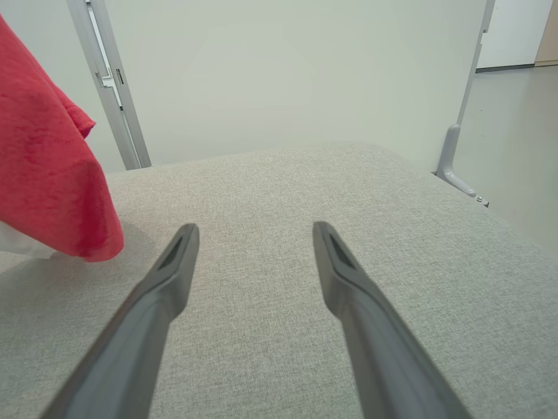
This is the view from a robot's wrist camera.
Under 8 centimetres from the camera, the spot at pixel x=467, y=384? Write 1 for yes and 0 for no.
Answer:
0
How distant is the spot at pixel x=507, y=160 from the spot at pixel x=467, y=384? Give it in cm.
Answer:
140.6 centimetres
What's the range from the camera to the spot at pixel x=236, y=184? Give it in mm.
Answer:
392 millimetres
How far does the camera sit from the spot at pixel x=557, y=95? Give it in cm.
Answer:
211.7 centimetres
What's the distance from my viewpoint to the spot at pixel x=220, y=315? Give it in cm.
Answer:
22.2 centimetres
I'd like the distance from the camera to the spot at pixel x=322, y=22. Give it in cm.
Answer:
71.9 centimetres
